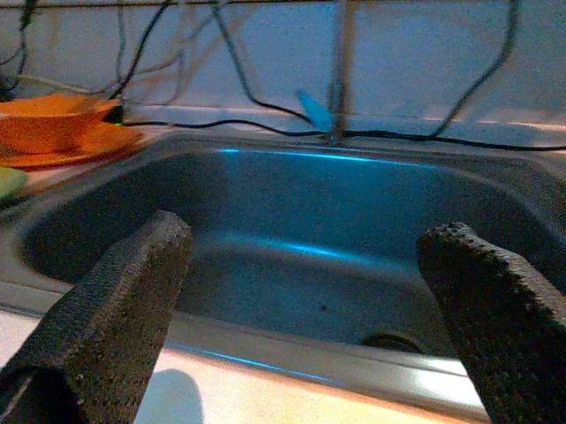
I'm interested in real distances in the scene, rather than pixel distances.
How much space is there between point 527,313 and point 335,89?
0.466 metres

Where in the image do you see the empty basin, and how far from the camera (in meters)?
[335,238], 0.515 meters

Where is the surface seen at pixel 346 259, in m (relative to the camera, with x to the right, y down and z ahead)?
(0.093, 0.076, 0.517)

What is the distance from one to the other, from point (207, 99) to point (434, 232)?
0.568 meters

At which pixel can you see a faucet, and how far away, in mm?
(340, 71), 484 mm

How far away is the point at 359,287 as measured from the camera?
1.591 feet

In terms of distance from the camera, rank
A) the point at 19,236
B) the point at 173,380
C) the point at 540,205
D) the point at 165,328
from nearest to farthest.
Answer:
1. the point at 165,328
2. the point at 173,380
3. the point at 19,236
4. the point at 540,205

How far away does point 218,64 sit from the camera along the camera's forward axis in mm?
568

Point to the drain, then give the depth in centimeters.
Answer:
(393,341), 41.3 centimeters

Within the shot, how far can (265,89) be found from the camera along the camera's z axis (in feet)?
1.849

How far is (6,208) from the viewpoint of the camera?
0.326 metres

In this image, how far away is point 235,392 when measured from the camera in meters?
0.145

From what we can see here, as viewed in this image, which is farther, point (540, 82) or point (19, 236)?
point (540, 82)

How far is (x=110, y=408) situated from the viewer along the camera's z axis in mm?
62

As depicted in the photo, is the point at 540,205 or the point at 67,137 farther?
the point at 67,137

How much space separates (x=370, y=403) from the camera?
14.1 cm

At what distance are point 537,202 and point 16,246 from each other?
1.514 ft

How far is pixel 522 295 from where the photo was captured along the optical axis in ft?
0.215

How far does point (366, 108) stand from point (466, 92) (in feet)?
0.450

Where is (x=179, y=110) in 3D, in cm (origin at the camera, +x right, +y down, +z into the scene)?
(-18.0, -16.8, 61.9)
